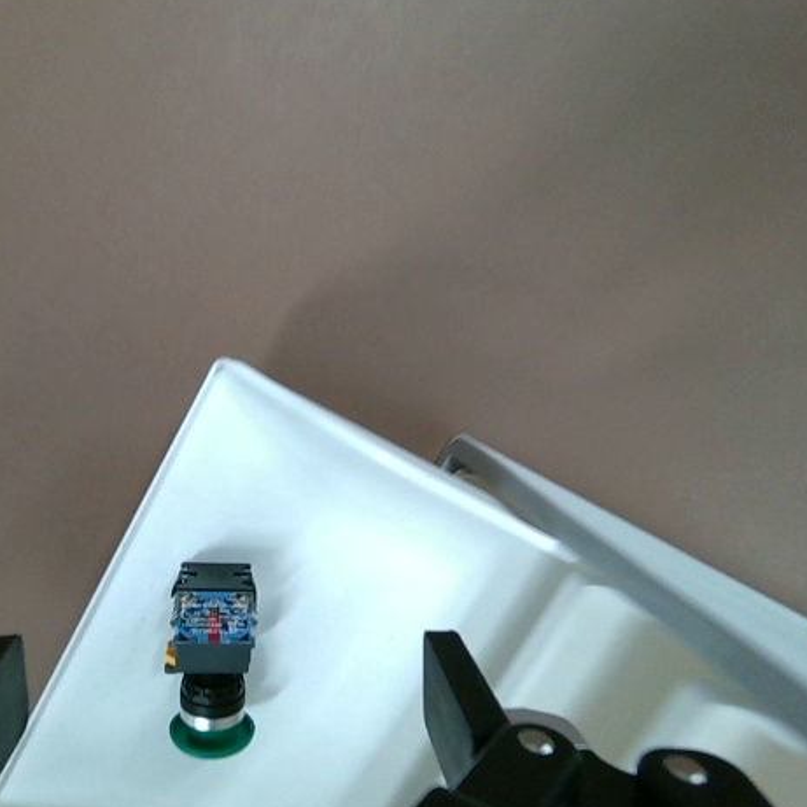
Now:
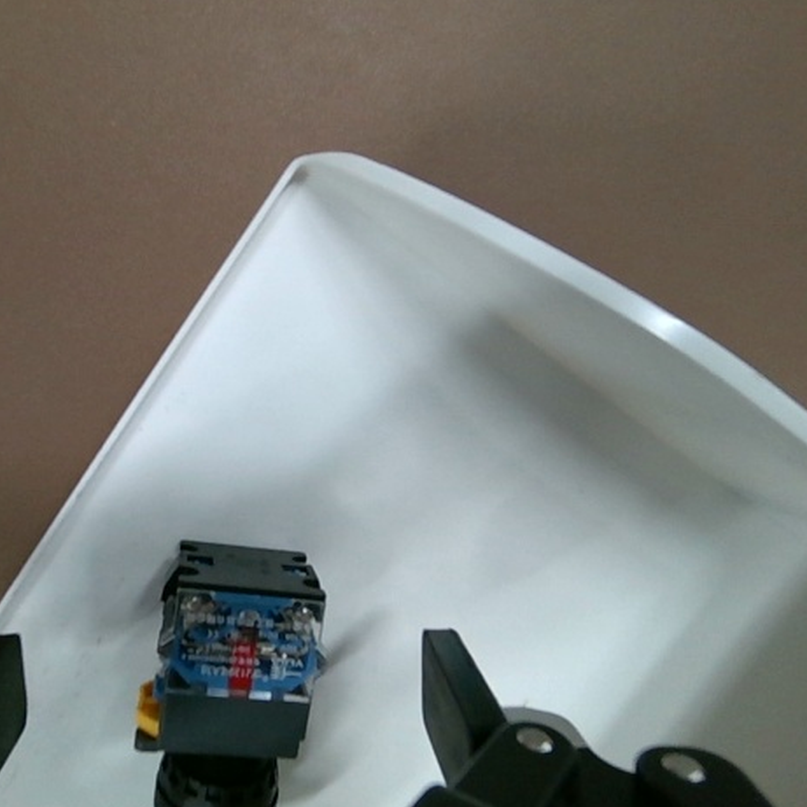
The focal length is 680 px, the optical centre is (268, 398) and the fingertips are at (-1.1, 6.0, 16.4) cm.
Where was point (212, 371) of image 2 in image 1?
[190, 473]
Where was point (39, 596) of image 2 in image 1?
[109, 598]
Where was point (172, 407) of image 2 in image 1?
[169, 492]
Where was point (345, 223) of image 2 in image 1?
[249, 393]
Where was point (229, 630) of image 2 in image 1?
[204, 610]
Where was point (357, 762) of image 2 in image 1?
[294, 679]
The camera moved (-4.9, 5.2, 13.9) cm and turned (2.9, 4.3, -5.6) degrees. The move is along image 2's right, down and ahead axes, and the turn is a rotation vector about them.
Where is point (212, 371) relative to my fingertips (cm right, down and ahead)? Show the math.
Same point in image 1: (190, 473)
Lens distortion: small
Without the rotation = (190, 473) rotated by (-2.9, -4.3, 5.6) degrees = (128, 498)
Disparity in y = 498 - 371 = 127 px
Pixels from centre = 498 - 398 = 100 px
Depth = (focal length * move down - pixels from centre * move ahead) / disparity = (680 * 5.2 - 100 * 13.9) / 127 = (3536 - 1390) / 127 = 2146 / 127 = 16.9 cm
Right of the camera = (x - centre x) * depth / focal length = (212 - 268) * 16.9 / 680 = -1.4 cm
Down from the camera = (y - centre y) * depth / focal length = (371 - 398) * 16.9 / 680 = -0.7 cm
From the fingertips = (right, down, depth) - fingertips = (-1.4, -0.7, 16.9) - (-1.1, 6.0, 16.4) = (-0.3, -6.7, 0.5) cm
Would closing now pinch that exact spot? no
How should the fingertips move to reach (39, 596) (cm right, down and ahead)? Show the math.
Same point in image 1: (109, 598)
Lens distortion: small
Without the rotation = (109, 598) rotated by (-2.9, -4.3, 5.6) degrees = (30, 621)
Disparity in y = 621 - 596 = 25 px
Pixels from centre = 621 - 398 = 223 px
Depth = (focal length * move down - pixels from centre * move ahead) / disparity = (680 * 5.2 - 223 * 13.9) / 25 = (3536 - 3099.7) / 25 = 436.3 / 25 = 17.5 cm
Right of the camera = (x - centre x) * depth / focal length = (39 - 268) * 17.5 / 680 = -5.9 cm
Down from the camera = (y - centre y) * depth / focal length = (596 - 398) * 17.5 / 680 = 5.1 cm
From the fingertips = (right, down, depth) - fingertips = (-5.9, 5.1, 17.5) - (-1.1, 6.0, 16.4) = (-4.8, -0.9, 1.1) cm
Would closing now pinch that exact spot? maybe
